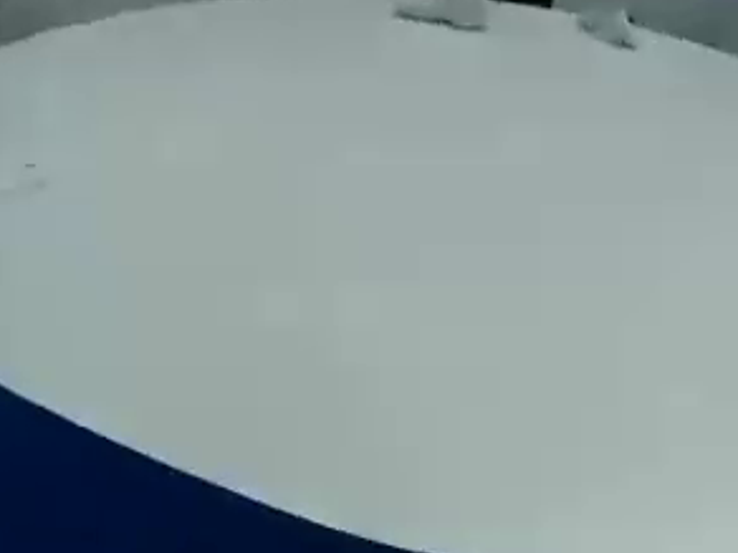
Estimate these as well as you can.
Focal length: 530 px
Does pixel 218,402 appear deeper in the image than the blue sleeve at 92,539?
Yep
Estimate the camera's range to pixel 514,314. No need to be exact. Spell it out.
Two hundred thirteen millimetres
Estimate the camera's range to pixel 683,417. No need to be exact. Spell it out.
One hundred seventy millimetres
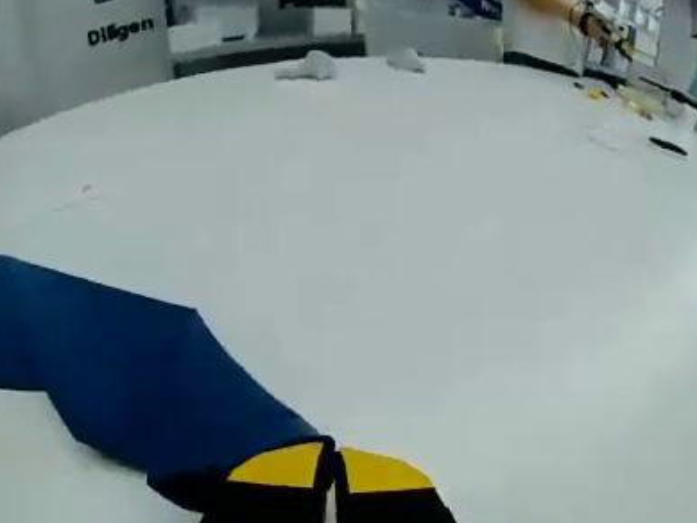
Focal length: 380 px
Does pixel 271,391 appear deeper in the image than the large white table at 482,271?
Nope
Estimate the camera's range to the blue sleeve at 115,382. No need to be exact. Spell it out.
One hundred sixty-eight millimetres
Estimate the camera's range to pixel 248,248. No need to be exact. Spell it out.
Two hundred sixty-six millimetres
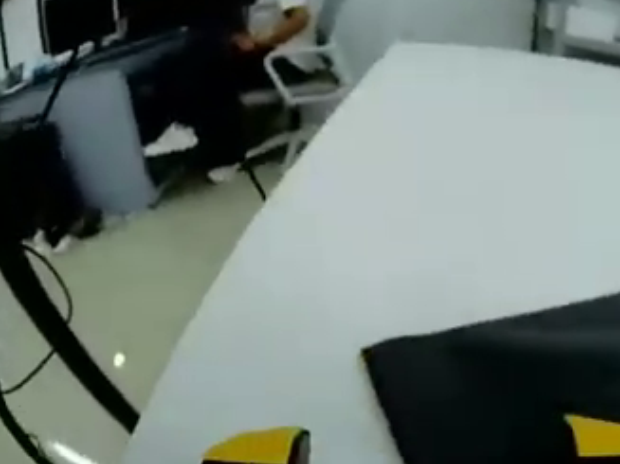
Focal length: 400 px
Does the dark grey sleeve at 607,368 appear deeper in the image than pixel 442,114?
Nope
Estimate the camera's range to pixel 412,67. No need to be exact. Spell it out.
Six hundred fourteen millimetres
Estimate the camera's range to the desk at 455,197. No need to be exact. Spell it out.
Two hundred sixty-seven millimetres
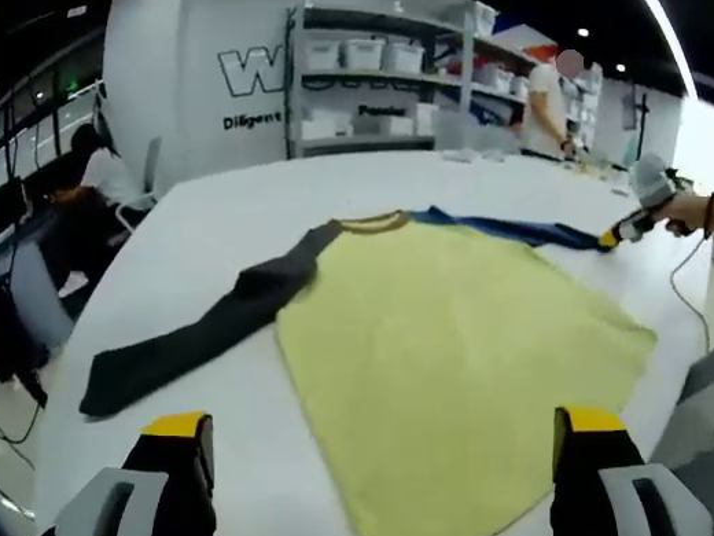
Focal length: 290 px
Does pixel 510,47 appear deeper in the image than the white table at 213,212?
Yep
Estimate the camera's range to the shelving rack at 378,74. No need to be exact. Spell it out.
One thousand eight hundred seventy-seven millimetres
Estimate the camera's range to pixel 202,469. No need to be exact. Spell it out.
Sixty-five millimetres
